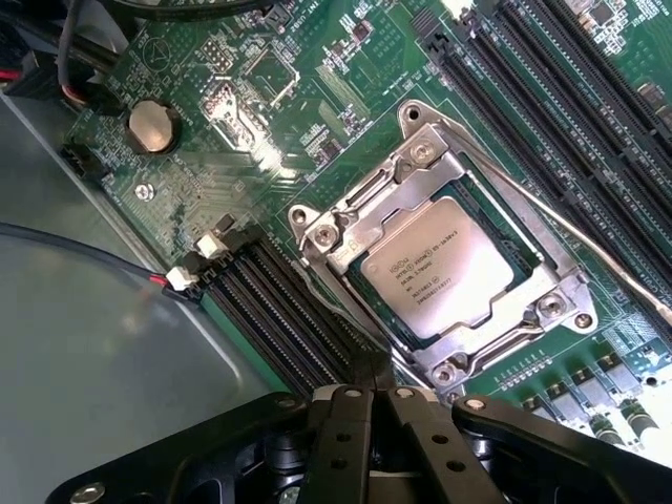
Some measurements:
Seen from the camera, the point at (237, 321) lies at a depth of 17.7 cm.
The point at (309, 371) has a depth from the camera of 17.7 cm.
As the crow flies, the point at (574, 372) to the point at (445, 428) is 8.7 cm.
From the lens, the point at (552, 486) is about 8.5 cm away.
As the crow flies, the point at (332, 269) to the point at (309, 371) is 4.8 cm.
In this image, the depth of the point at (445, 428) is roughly 9.2 cm.
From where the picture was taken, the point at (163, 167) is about 17.4 cm away.
